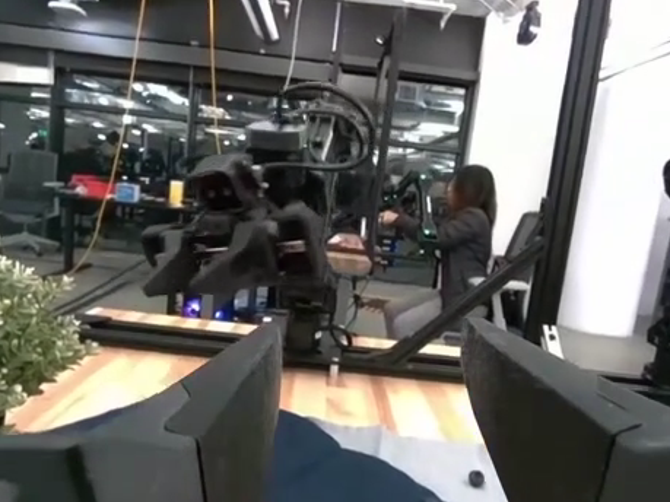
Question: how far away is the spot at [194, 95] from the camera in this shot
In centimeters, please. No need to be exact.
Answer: Depth: 415 centimeters.

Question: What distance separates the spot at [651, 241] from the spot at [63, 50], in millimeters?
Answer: I get 5097 millimeters.

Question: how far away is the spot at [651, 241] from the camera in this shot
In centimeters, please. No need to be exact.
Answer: 373 centimeters.

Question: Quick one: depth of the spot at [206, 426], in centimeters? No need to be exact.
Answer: 6 centimeters, roughly.

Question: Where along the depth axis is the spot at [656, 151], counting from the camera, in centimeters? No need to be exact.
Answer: Looks like 365 centimeters.

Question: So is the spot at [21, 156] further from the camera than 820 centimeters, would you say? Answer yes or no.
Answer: no

